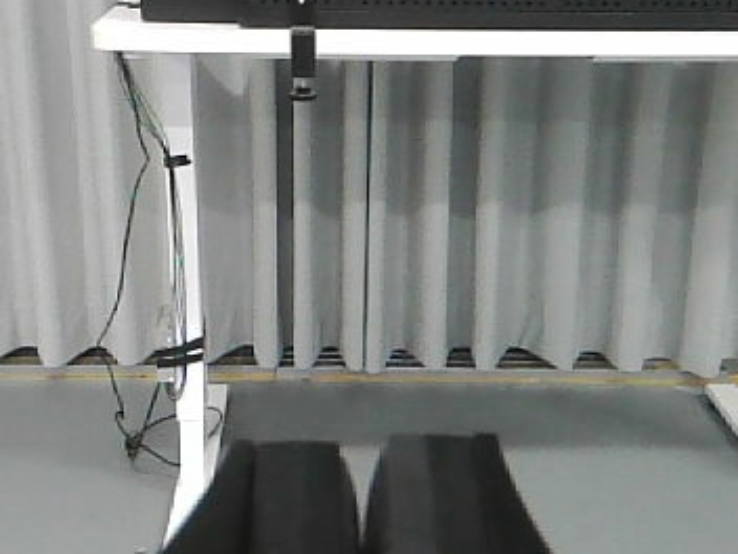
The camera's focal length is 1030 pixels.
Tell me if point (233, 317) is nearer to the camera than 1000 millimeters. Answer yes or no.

no

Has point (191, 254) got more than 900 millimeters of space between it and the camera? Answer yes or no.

yes

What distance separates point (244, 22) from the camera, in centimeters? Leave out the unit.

126.8

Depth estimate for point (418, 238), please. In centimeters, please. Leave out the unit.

209.9

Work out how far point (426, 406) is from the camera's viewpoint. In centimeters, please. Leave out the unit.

210.6

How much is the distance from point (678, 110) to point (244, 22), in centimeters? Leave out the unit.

107.5

